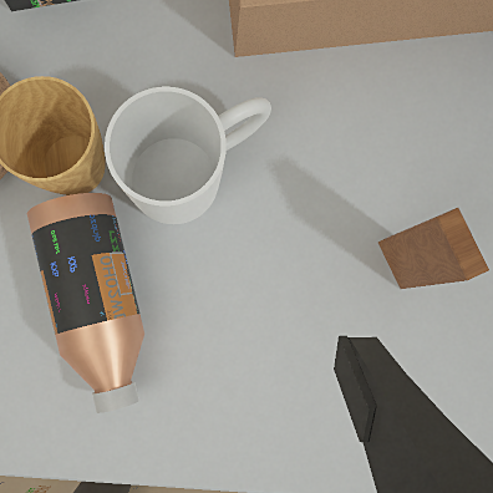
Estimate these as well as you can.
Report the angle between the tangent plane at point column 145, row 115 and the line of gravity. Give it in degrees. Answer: 2 deg
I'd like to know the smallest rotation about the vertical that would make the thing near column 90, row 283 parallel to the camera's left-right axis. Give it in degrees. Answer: 75 deg
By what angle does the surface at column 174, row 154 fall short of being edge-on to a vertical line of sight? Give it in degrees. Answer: 90 deg
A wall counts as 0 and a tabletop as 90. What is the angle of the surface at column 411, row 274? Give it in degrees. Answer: 0 deg
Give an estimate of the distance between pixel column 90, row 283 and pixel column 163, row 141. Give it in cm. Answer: 13.2 centimetres
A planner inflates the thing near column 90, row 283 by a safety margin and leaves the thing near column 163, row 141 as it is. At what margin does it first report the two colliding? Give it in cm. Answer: 1.1 centimetres
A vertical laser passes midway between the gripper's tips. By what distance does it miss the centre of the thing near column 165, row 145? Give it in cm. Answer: 11.1 centimetres
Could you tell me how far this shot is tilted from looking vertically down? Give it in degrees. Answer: 8 deg
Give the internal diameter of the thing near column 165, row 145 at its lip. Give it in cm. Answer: 6.8 centimetres
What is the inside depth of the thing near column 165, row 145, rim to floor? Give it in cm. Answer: 7.9 centimetres
